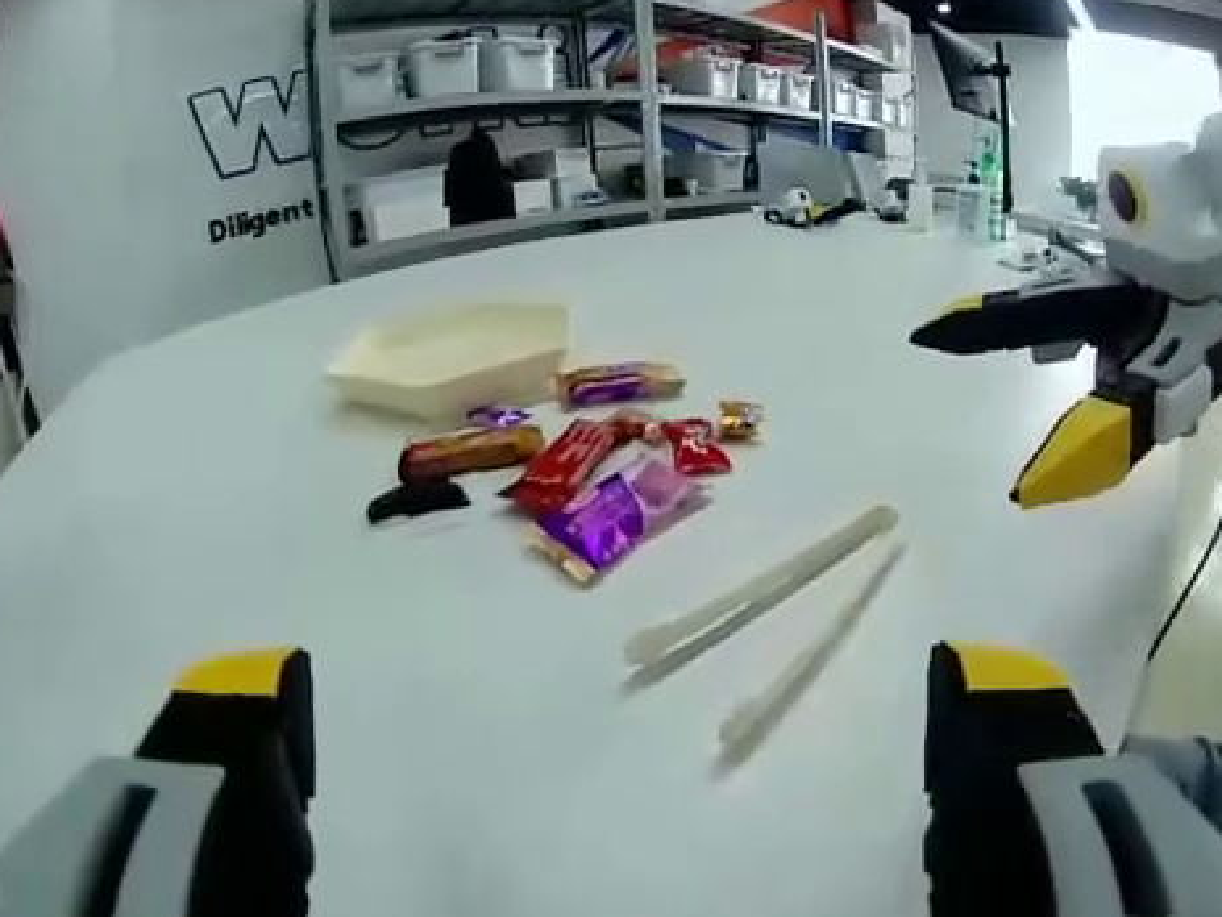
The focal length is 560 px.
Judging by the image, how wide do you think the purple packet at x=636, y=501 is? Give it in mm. about 34 mm
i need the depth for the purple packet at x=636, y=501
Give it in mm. about 248 mm
